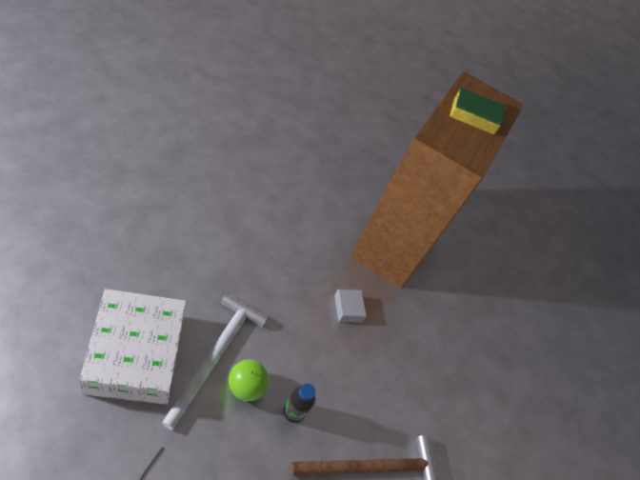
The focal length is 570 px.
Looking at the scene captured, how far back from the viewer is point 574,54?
7.655ft

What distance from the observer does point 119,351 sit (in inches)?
43.21

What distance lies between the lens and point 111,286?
125.2 centimetres

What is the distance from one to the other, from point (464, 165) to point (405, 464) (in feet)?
2.008

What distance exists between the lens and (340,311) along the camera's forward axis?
1.339 metres

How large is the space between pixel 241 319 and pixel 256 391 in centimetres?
18.3

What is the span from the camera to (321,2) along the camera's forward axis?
210.2cm

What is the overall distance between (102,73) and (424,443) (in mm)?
1299

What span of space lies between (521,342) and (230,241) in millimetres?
769

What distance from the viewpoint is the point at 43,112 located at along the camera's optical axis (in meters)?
1.481

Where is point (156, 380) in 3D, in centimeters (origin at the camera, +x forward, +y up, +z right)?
(108.5, -27.0, -31.3)

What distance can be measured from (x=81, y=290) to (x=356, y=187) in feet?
2.551

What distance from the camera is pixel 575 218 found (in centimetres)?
177.0

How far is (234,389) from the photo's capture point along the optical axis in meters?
1.140

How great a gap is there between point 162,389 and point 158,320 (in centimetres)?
14.5

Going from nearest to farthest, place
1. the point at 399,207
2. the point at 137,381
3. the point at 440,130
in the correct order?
the point at 137,381, the point at 440,130, the point at 399,207

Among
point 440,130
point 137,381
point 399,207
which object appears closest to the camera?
point 137,381

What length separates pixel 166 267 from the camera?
1314 mm

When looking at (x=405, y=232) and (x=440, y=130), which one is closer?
(x=440, y=130)

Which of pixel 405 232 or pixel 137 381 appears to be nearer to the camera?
pixel 137 381

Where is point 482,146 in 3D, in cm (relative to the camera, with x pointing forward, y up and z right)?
(117.2, 18.9, 32.8)

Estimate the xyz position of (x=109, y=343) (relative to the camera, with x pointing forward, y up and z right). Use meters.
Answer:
(1.102, -0.202, -0.412)
